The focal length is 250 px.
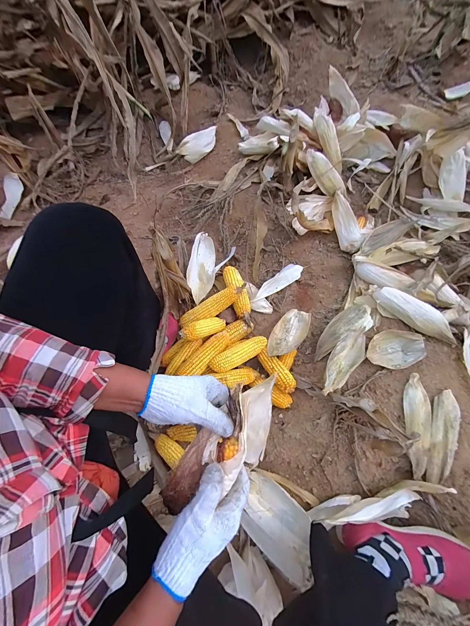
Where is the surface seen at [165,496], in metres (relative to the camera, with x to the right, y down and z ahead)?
(-0.093, 0.245, 0.329)

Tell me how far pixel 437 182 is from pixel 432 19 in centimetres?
137.9

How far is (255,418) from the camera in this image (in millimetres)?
320

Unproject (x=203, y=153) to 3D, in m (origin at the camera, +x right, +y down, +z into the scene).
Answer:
(-0.123, -0.613, 0.946)

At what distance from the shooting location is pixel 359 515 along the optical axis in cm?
49.7

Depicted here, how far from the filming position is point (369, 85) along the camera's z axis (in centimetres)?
111.5

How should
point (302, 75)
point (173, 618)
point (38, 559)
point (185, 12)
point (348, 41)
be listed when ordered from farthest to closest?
point (348, 41)
point (302, 75)
point (185, 12)
point (173, 618)
point (38, 559)

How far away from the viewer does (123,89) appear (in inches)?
35.51

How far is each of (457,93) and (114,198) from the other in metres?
1.69

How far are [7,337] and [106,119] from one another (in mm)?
1183

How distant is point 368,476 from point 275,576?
291 millimetres

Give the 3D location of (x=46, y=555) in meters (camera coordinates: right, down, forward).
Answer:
(-0.148, 0.191, 0.194)

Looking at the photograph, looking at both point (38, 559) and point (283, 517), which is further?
point (283, 517)

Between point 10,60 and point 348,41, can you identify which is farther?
point 348,41

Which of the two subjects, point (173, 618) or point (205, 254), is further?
point (205, 254)

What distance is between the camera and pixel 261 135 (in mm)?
939

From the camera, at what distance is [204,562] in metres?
0.27

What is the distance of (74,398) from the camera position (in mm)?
285

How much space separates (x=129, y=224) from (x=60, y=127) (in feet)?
2.03

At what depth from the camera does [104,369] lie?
11.83 inches

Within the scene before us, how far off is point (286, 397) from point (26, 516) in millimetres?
512

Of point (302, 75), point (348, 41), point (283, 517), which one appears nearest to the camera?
point (283, 517)

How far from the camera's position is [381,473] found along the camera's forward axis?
0.57 metres
